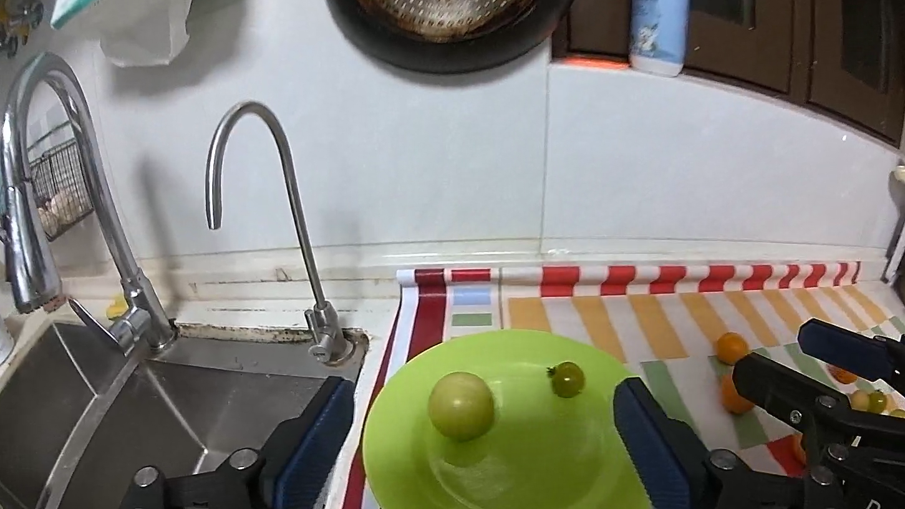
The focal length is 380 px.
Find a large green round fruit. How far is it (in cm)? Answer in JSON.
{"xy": [461, 402], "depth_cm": 24.9}
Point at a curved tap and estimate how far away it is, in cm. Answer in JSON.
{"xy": [323, 318], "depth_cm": 34.1}
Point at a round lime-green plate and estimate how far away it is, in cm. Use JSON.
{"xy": [544, 493], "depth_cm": 22.4}
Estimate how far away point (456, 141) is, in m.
0.351
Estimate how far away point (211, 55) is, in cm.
27.6
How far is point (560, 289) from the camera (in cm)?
41.8
